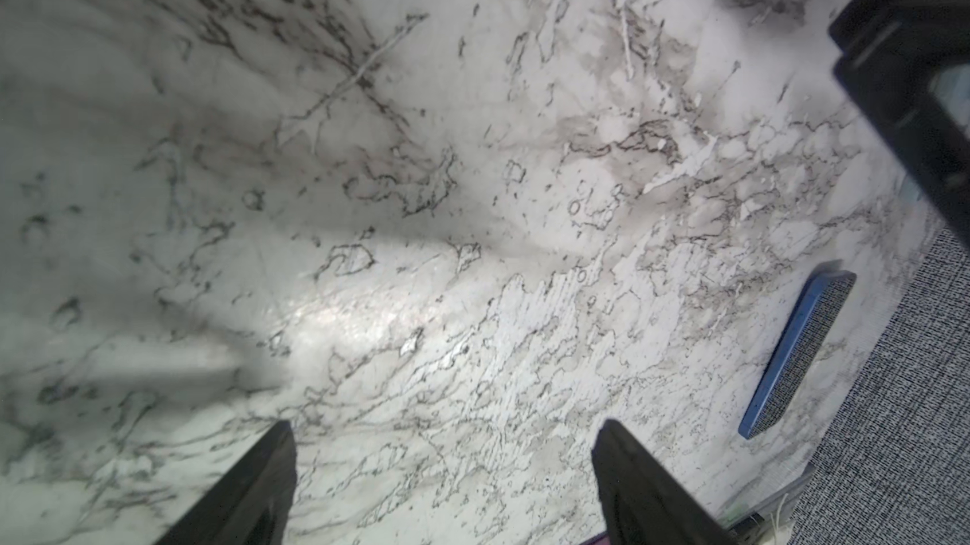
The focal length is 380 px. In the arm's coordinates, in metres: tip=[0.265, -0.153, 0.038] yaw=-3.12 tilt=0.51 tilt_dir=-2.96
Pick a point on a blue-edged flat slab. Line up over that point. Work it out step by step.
Blue-edged flat slab: at (797, 354)
Going straight down, the gripper lands at: (385, 359)
Error right in the image ≈ 0.341 m
Error up in the image ≈ -0.124 m
Image right, in the arm's axes = (cos(yaw), sin(yaw)) = (cos(-3.12), sin(-3.12)) = (-1.000, -0.022)
Image up, in the arm's axes = (-sin(yaw), cos(yaw)) = (0.022, -1.000)
Move = error right × image right + error up × image up = 0.341 × (-1.000, -0.022) + (-0.124) × (0.022, -1.000) = (-0.344, 0.116) m
New position = tip + move = (0.265, -0.153) + (-0.344, 0.116) = (-0.079, -0.037) m
Length of the move = √((-0.344)² + 0.116²) = 0.363 m
Already lined up (within 0.02 m)? 0.363 ≥ 0.02, so no
